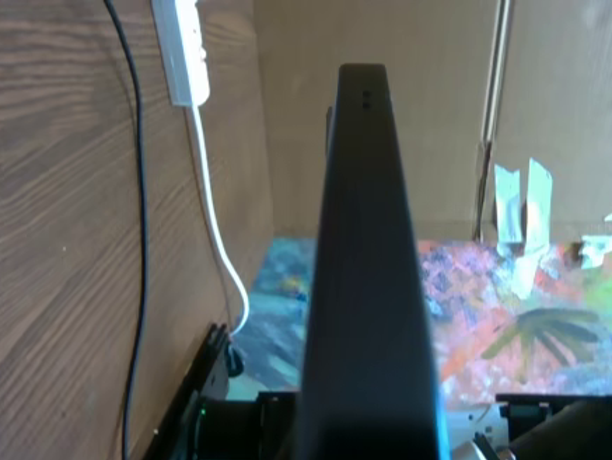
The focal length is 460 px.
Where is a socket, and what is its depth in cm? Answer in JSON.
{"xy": [177, 20], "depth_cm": 43.5}
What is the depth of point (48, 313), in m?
0.299
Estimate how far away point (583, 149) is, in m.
0.911
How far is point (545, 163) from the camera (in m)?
0.924
